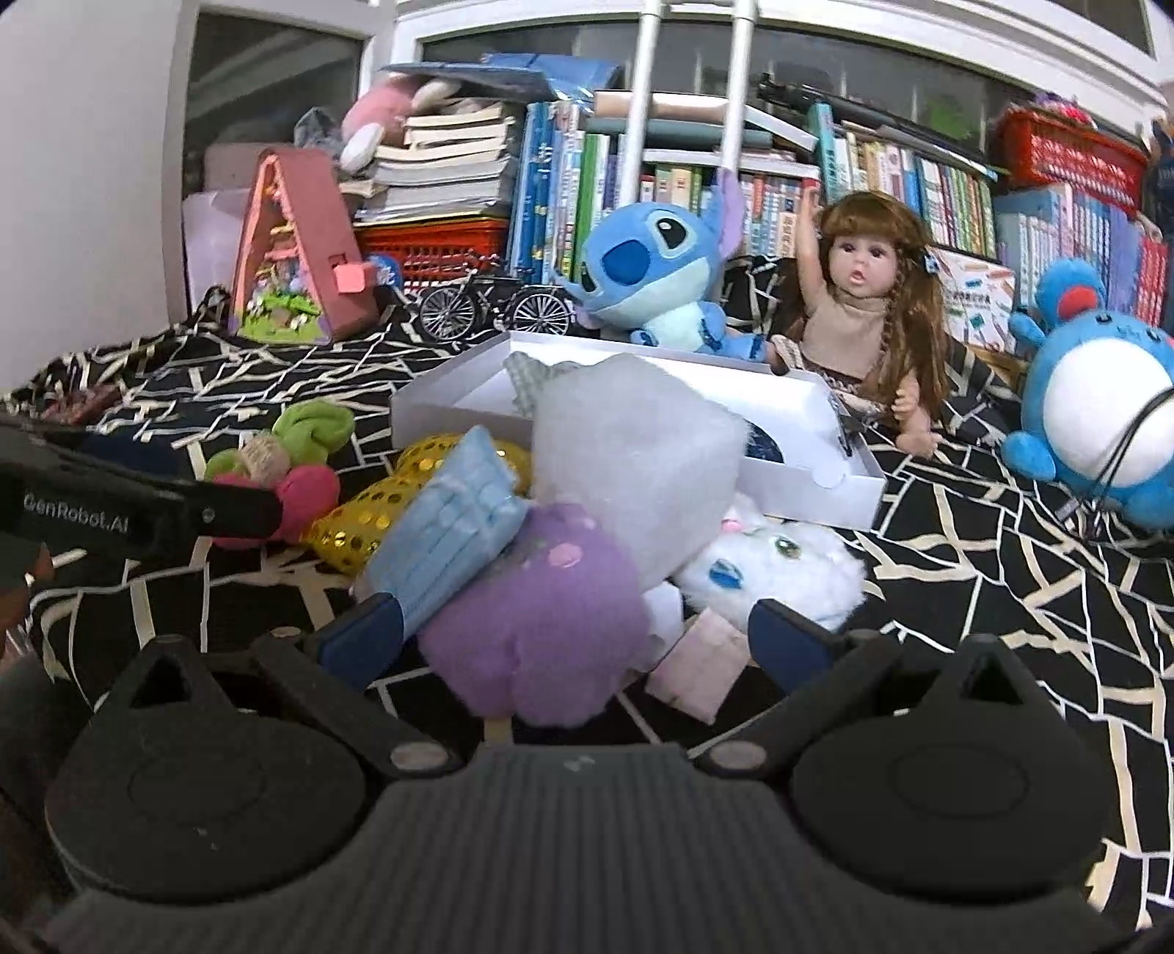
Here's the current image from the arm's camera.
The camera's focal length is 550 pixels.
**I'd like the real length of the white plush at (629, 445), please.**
3.1 inches

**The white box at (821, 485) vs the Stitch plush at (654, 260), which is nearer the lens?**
the white box

